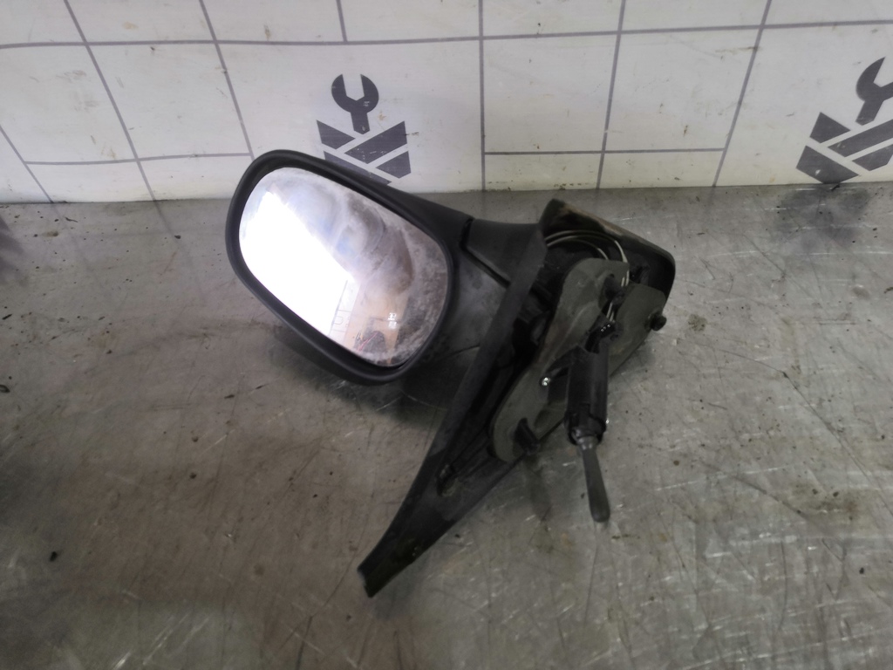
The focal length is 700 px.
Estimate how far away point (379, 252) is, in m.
0.438
